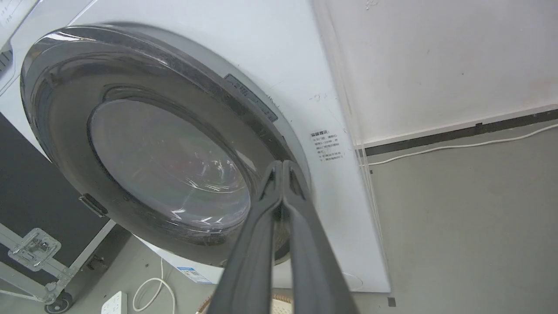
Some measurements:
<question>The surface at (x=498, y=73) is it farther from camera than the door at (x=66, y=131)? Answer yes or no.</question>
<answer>yes</answer>
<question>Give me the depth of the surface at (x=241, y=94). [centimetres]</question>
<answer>Approximately 21.0 centimetres.</answer>
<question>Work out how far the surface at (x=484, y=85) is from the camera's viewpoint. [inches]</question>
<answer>It's 25.6 inches away.</answer>
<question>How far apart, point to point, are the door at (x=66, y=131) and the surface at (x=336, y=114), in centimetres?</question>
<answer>Roughly 41.4 centimetres in a straight line.</answer>
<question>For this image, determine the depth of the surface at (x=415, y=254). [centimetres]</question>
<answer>Its depth is about 55.1 centimetres.</answer>
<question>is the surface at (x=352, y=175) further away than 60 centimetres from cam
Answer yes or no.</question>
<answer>no</answer>
